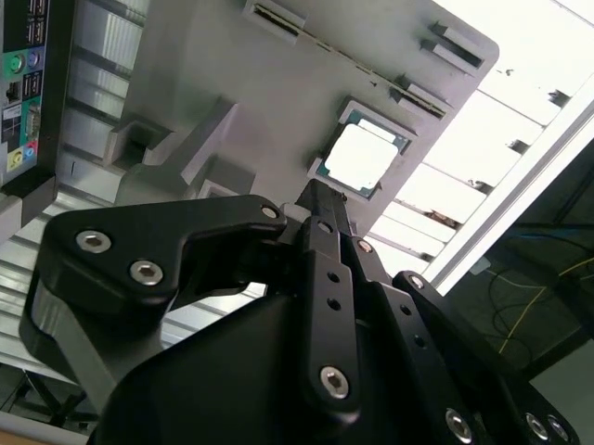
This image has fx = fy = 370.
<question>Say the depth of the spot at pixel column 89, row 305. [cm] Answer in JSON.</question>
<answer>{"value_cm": 6.9}</answer>
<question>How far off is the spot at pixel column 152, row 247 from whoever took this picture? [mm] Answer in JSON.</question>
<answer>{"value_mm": 79}</answer>
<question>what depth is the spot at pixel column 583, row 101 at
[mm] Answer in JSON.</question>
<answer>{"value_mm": 258}</answer>
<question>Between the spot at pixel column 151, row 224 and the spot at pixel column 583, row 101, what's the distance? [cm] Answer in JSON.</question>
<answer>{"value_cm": 30.6}</answer>
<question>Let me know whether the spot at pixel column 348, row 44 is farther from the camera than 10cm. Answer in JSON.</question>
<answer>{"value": true}</answer>
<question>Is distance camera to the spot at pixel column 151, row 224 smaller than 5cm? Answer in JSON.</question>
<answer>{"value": false}</answer>
